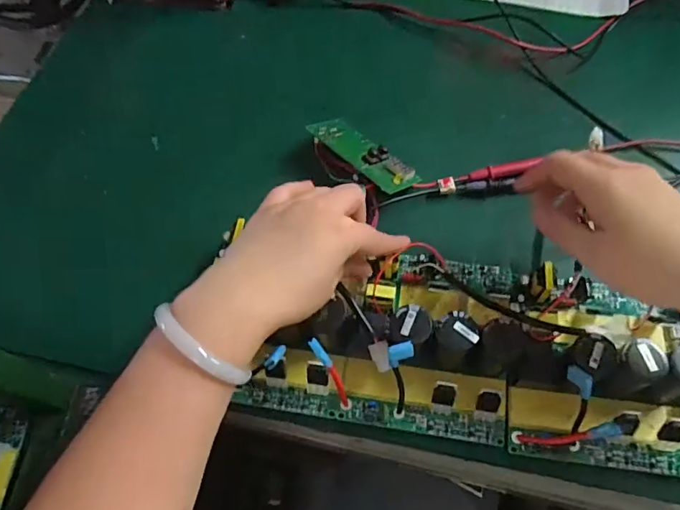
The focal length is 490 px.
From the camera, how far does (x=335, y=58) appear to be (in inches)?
22.27

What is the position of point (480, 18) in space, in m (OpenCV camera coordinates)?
(0.146, -0.246, 0.504)

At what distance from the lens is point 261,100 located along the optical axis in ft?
1.913

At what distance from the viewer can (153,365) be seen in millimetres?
262

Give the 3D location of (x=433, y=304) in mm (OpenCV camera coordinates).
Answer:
(76, 40, 394)

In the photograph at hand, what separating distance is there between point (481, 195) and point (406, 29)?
0.227 meters

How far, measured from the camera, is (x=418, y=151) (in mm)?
523

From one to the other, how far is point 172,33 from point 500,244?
1.418 ft

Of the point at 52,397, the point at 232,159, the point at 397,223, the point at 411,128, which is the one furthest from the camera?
the point at 232,159

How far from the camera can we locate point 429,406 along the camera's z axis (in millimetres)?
357

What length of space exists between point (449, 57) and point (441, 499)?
44.7cm

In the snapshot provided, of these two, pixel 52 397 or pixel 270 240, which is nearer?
pixel 270 240

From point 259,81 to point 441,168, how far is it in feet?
0.781

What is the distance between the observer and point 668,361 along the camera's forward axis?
0.311 metres

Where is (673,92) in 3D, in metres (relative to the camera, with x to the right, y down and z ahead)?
(0.359, -0.175, 0.512)

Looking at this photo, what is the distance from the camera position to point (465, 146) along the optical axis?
50.6 centimetres

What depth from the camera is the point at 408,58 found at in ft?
1.762

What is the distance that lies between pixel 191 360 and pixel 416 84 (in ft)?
1.320

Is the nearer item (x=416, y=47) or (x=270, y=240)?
(x=270, y=240)

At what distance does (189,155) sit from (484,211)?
0.342 meters

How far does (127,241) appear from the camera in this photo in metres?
0.546

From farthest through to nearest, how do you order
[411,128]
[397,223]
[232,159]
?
1. [232,159]
2. [411,128]
3. [397,223]

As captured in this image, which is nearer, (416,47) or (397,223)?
(397,223)
